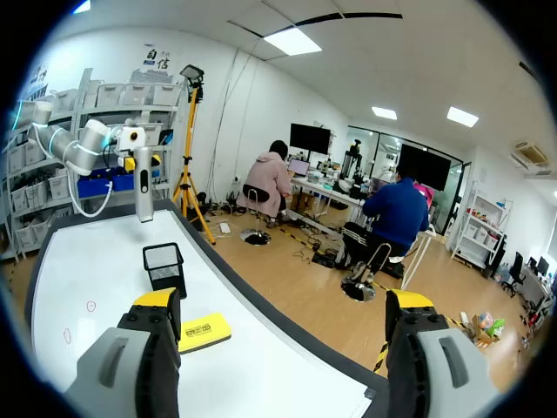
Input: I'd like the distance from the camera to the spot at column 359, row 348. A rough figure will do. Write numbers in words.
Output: ninety-four centimetres
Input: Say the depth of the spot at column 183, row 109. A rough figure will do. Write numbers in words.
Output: one hundred eighty-three centimetres
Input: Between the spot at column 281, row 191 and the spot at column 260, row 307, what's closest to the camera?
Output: the spot at column 260, row 307
